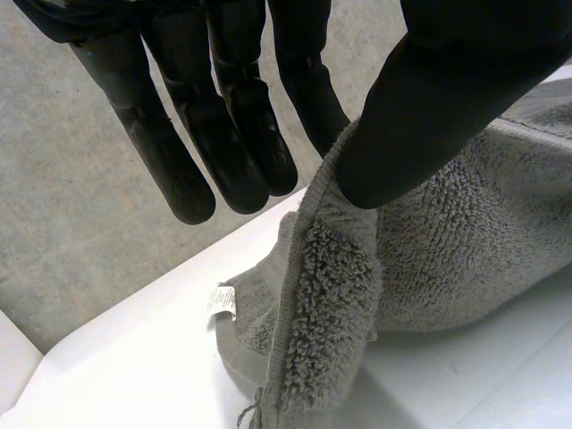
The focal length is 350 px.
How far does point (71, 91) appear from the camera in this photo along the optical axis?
553 mm

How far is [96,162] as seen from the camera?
0.582 metres

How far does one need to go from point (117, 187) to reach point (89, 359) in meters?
0.278

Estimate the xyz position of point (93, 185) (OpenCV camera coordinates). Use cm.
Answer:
(-32.5, -5.4, 58.6)

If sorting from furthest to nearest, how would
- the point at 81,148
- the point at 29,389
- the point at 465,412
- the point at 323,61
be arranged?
1. the point at 323,61
2. the point at 81,148
3. the point at 29,389
4. the point at 465,412

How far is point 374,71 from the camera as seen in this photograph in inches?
28.64

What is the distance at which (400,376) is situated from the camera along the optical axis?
0.215m

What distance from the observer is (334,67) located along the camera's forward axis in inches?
27.43

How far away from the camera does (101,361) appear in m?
0.445

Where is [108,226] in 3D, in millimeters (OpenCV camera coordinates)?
(-309, 16, 604)

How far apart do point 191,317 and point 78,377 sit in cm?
16.4

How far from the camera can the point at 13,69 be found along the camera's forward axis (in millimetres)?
524

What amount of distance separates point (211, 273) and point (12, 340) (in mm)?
329

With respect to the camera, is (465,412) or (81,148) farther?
(81,148)

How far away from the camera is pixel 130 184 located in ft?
1.985

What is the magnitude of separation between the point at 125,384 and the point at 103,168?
1.207 ft

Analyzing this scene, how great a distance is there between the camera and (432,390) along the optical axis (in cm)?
19.8

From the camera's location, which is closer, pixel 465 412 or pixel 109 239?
pixel 465 412

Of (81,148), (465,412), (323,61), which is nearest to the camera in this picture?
(465,412)

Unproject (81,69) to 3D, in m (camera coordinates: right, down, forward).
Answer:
(-0.326, -0.236, 0.553)

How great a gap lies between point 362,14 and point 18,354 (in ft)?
2.791

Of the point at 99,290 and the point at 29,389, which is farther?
the point at 99,290

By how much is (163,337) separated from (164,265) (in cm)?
24.5
